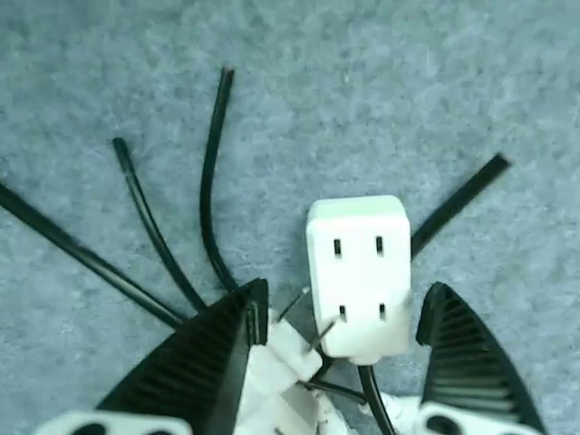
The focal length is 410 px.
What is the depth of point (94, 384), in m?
0.18
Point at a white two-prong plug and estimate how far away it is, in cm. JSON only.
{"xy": [288, 348], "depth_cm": 14.7}
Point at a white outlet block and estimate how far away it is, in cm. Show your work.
Location: (358, 273)
Opposite edges: (355, 198), (365, 364)
Span in the image = sqrt((365 - 355)**2 + (364 - 198)**2) = 166 px
Real span ~ 5.8 cm
Depth = focal length * real span / span in the image = 410 * 5.8 / 166 = 14.3 cm
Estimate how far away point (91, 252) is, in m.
0.15
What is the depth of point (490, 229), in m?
0.15
